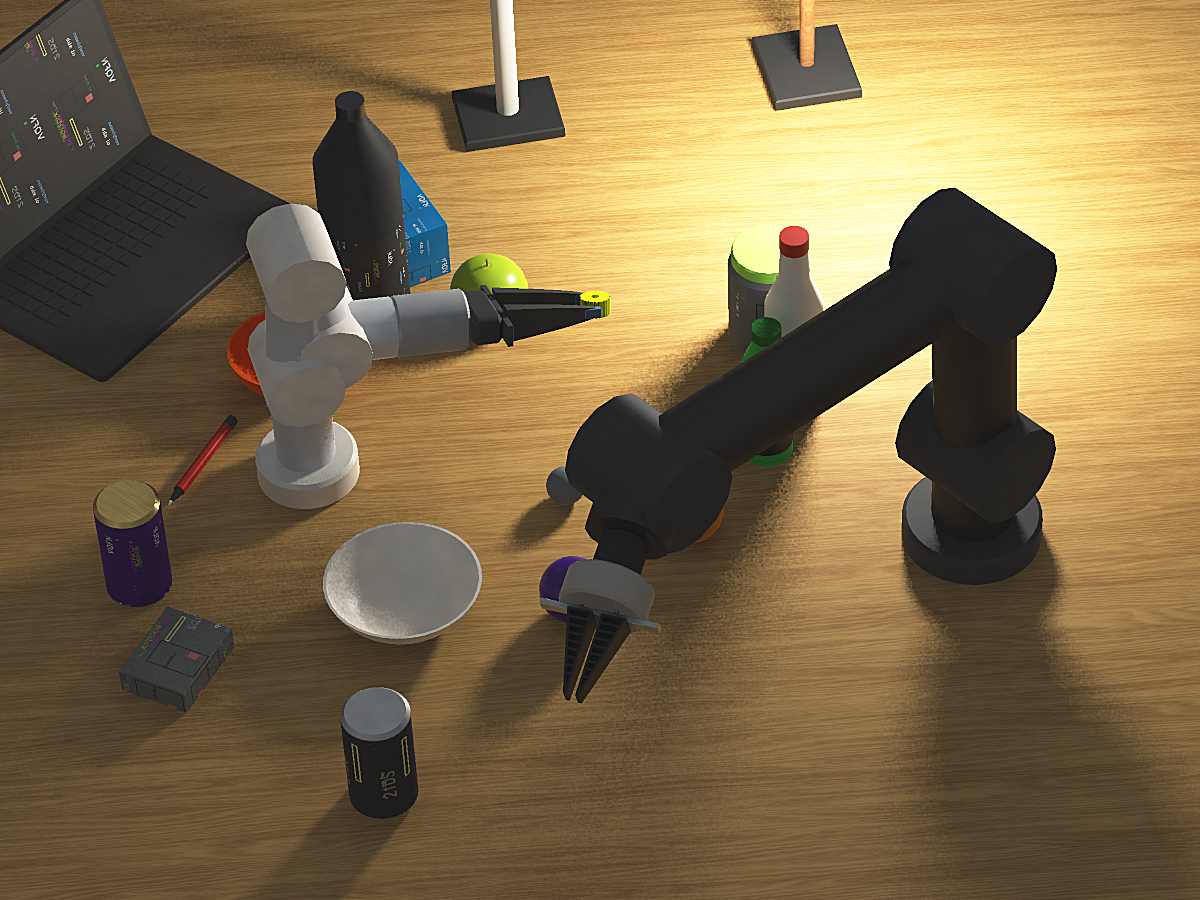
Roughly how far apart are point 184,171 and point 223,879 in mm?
995

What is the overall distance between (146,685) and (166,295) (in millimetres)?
564

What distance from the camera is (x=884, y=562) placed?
13.549 ft

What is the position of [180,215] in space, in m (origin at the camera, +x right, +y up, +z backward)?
(-0.458, 0.256, -4.511)

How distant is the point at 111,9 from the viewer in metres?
4.783

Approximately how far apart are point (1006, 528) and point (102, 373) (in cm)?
96.8

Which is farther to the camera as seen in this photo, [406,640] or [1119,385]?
[1119,385]

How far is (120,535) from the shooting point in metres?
4.040

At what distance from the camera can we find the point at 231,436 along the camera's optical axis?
4285 millimetres

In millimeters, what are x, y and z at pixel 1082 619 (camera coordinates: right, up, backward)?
(475, -167, -4067)

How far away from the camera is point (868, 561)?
4.132 metres

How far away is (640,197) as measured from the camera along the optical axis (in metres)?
4.525

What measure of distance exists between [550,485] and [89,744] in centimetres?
54.1

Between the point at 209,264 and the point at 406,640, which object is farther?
the point at 209,264

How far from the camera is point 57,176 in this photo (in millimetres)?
4512

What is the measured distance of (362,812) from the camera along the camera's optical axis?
3914mm

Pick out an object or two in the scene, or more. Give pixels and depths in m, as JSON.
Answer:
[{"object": "laptop", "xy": [102, 202], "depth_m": 4.530}, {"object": "marker", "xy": [203, 457], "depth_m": 4.249}]

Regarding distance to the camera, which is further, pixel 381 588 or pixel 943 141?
pixel 943 141
